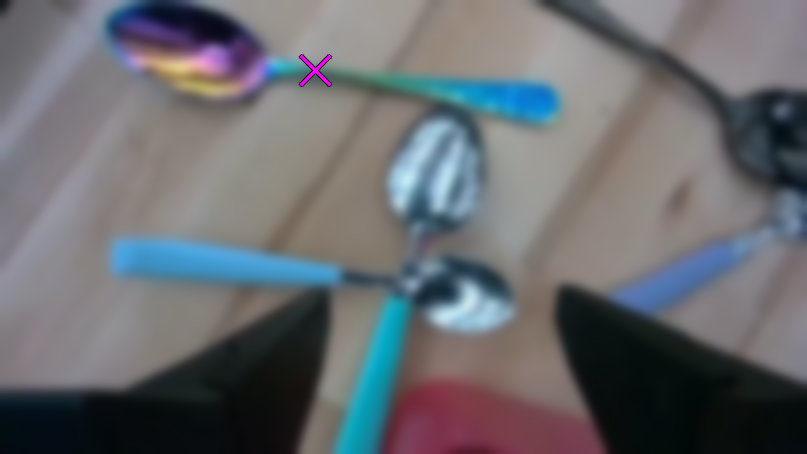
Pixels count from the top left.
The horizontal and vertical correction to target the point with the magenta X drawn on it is 5 cm to the left and 6 cm up.
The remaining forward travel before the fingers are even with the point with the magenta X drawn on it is 9 cm.
